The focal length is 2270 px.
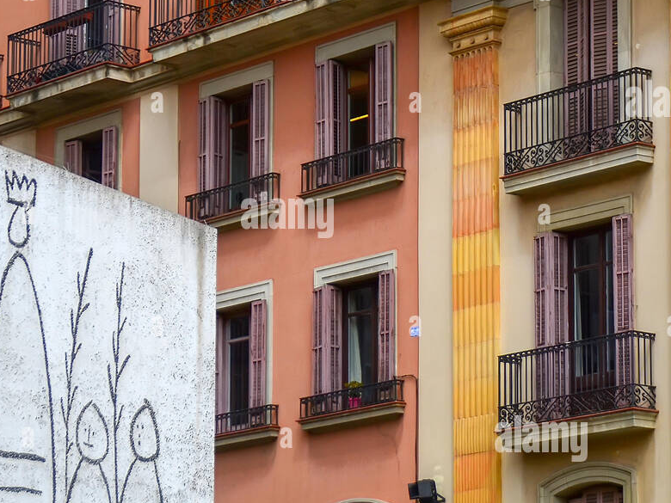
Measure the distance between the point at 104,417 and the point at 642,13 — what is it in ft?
53.1

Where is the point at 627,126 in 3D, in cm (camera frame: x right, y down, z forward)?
(430, -183, 3351)

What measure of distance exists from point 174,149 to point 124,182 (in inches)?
47.3

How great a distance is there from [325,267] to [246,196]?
2388 mm

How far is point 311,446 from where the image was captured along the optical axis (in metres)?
37.0

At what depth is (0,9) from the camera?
144 feet

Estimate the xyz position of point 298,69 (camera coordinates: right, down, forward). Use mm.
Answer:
(-639, -3114, 38782)

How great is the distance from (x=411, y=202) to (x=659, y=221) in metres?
4.78

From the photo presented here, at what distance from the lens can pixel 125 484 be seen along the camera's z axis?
2043cm

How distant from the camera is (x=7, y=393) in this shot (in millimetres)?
19271

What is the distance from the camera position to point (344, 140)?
3783 cm

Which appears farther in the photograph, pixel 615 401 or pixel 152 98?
pixel 152 98

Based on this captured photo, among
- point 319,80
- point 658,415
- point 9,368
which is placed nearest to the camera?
point 9,368

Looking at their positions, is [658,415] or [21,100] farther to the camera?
[21,100]

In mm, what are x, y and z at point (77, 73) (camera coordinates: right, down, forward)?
(-4669, -3227, 41072)

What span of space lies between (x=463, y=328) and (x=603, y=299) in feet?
8.00

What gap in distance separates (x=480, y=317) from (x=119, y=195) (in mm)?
14903

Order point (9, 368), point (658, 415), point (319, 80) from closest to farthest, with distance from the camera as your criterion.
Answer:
point (9, 368), point (658, 415), point (319, 80)

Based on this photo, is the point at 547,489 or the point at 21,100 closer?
the point at 547,489

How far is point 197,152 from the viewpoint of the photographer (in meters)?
40.1

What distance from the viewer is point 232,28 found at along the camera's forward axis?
128ft

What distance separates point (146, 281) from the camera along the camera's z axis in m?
21.0

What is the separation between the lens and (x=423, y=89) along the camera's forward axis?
120 feet
